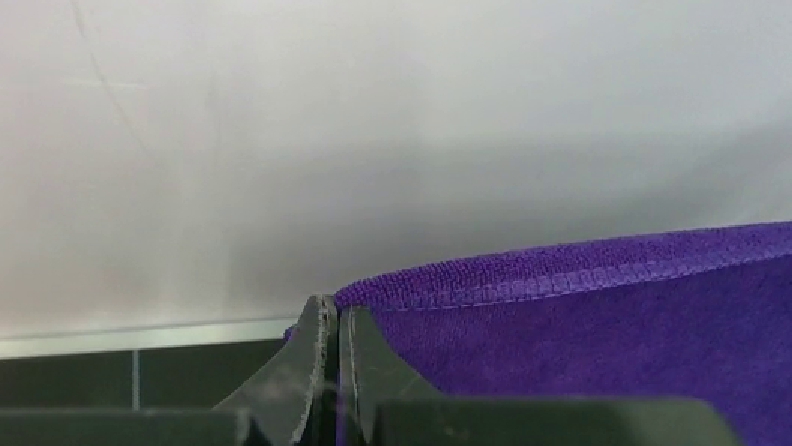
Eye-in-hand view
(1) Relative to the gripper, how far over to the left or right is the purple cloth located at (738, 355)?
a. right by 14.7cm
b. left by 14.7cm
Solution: a
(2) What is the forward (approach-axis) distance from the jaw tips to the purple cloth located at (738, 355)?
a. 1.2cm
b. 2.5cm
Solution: b
